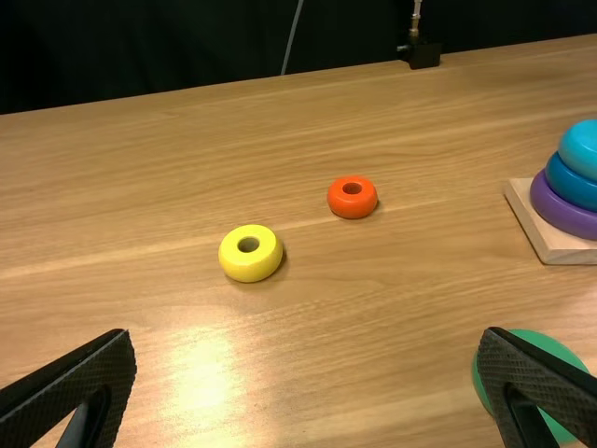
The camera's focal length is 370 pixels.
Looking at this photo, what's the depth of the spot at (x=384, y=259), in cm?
The depth is 28.1 centimeters.

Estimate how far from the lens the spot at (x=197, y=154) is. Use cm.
About 41.9 centimeters.

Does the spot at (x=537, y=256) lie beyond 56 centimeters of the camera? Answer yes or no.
No

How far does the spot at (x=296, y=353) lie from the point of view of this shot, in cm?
I'd say 22.9 centimeters.

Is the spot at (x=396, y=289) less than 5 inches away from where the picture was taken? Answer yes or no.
No

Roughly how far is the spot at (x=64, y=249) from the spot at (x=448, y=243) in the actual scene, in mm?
It's about 324 millimeters.

